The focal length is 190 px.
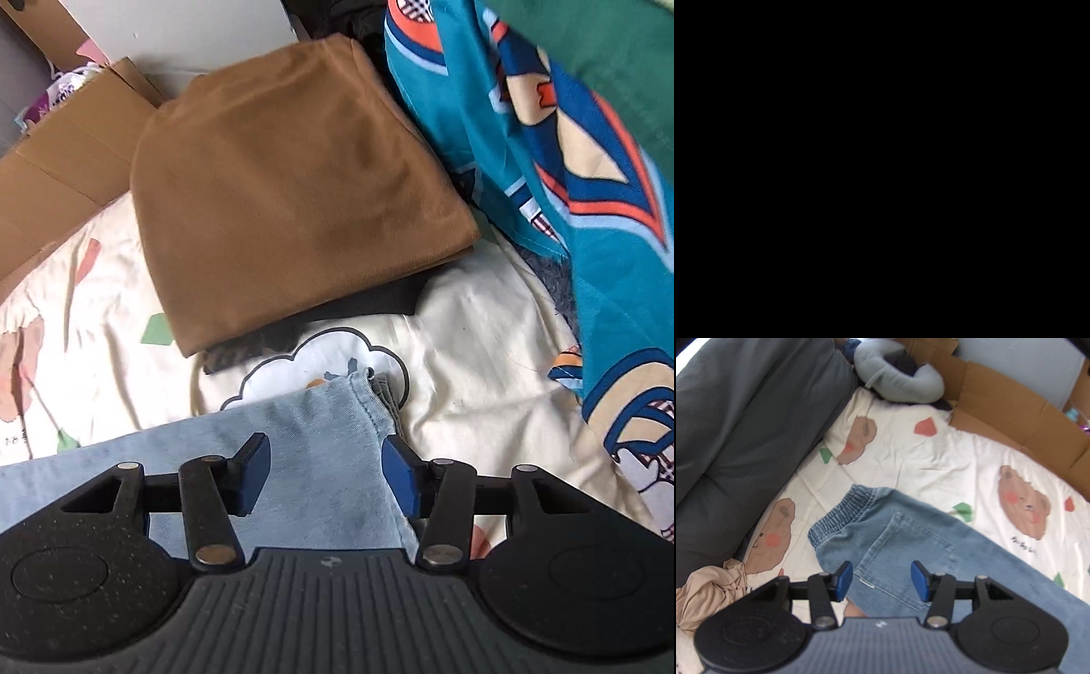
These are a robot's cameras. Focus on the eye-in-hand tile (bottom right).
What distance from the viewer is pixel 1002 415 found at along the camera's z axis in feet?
1.510

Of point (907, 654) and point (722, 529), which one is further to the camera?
point (722, 529)

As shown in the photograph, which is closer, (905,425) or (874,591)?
(874,591)

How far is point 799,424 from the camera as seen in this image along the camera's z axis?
1.194ft

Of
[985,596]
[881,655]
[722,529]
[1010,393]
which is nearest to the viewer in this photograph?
[881,655]

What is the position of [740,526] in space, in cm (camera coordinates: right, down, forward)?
(-32.0, 2.5, 34.0)

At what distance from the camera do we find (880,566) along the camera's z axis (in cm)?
32.5

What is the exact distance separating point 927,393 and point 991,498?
310 mm

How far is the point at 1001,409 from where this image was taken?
446 mm

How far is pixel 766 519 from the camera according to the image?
1.288ft

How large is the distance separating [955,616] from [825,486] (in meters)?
0.377

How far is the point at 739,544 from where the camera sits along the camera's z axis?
369mm

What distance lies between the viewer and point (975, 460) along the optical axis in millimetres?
432

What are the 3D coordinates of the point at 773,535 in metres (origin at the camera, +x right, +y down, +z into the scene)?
(-0.248, 0.045, 0.377)

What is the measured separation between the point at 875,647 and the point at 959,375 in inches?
26.16

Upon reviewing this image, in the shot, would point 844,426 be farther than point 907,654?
Yes

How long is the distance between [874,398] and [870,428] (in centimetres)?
10.2

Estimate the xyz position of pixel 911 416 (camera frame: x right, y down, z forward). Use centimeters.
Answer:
(7.0, -25.2, 44.0)

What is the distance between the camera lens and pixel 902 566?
1.079 feet

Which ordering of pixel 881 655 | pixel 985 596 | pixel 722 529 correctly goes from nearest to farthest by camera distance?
pixel 881 655 → pixel 985 596 → pixel 722 529

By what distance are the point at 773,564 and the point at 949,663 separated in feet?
1.345

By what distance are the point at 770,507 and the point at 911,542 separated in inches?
13.16

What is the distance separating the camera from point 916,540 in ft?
1.144
